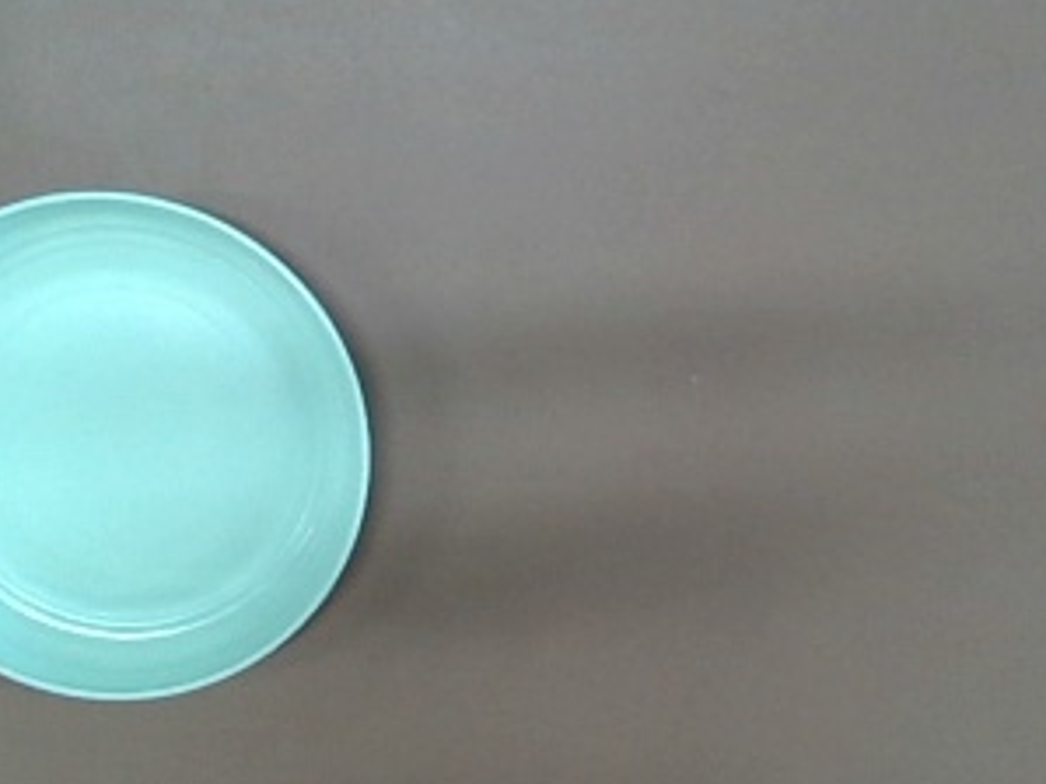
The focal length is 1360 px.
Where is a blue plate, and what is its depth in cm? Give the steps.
Pixel: (103, 407)
Edge pixels: (106, 194), (106, 698)
Apparent size = 698 - 194 = 504 px
Physical size ≈ 19.8 cm
Distance = focal length × physical size / apparent size = 1360 × 19.8 / 504 = 53.4 cm
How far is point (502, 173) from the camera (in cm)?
51.9
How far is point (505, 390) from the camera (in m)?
0.54
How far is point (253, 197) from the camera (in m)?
0.52
